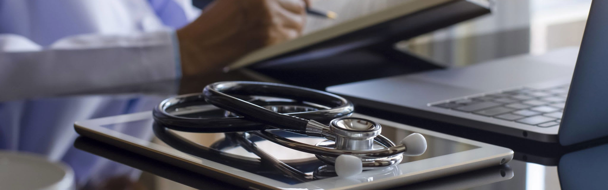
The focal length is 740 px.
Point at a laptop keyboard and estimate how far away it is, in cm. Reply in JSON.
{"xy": [515, 105], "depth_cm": 57.1}
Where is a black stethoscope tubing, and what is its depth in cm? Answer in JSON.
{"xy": [251, 110], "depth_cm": 43.7}
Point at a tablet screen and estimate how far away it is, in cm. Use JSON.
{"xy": [250, 159], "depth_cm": 42.8}
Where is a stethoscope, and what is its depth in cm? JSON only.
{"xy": [294, 117], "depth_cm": 43.0}
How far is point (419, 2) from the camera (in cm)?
74.7
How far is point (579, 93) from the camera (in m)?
0.46
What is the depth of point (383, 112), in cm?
60.1
